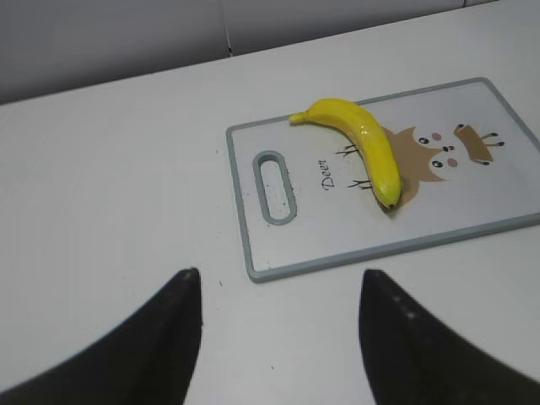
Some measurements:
1. Distance of the banana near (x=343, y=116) from the lens?
Around 51 cm.
2. I need to line up with the banana. How far sideways?
Around 8 cm to the right.
